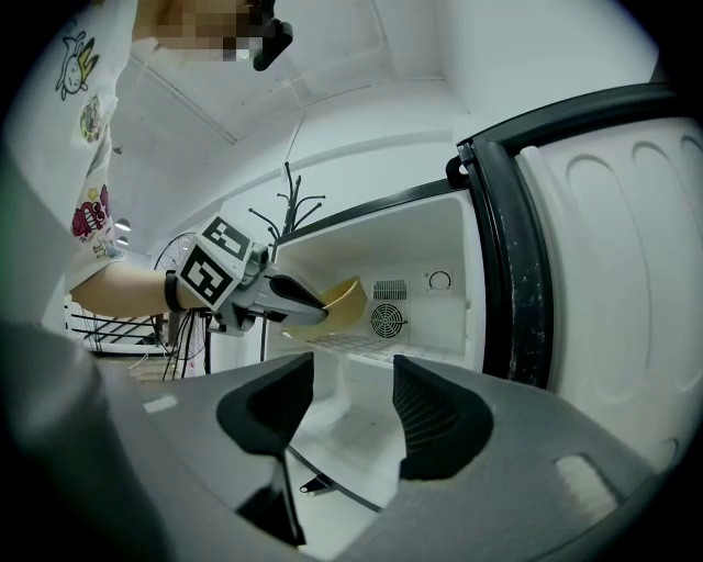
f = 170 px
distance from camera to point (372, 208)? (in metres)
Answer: Around 0.215 metres.
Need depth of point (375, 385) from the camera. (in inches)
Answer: About 14.5 inches from the camera.
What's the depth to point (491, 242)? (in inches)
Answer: 3.6 inches or so.
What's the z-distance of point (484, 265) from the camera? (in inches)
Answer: Estimated at 4.9 inches.
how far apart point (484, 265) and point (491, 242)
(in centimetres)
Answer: Best guess: 4.3 centimetres.
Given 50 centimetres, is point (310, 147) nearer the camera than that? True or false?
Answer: False.
